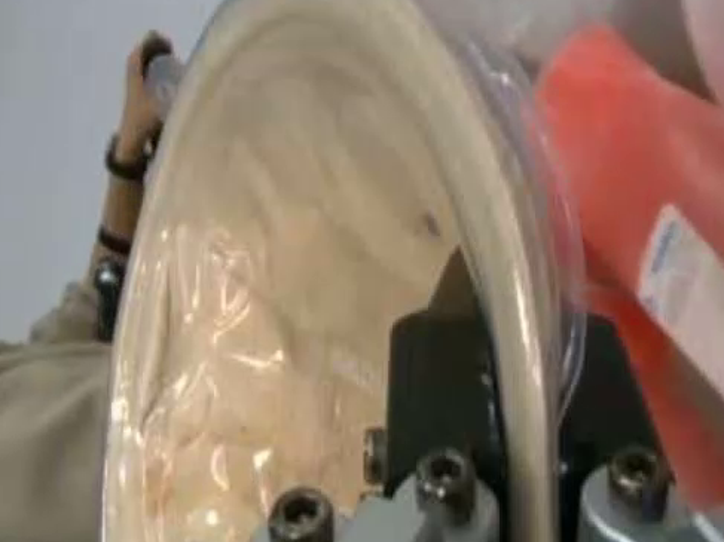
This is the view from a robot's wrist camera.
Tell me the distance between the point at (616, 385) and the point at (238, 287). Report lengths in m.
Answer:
0.114 metres
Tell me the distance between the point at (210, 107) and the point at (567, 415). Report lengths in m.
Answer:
0.119 metres
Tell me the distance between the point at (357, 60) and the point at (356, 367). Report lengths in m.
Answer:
0.060 metres
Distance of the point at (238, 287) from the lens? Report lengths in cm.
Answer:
20.2 centimetres
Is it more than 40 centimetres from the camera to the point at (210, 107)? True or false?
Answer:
false
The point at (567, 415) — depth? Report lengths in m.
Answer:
0.112 metres
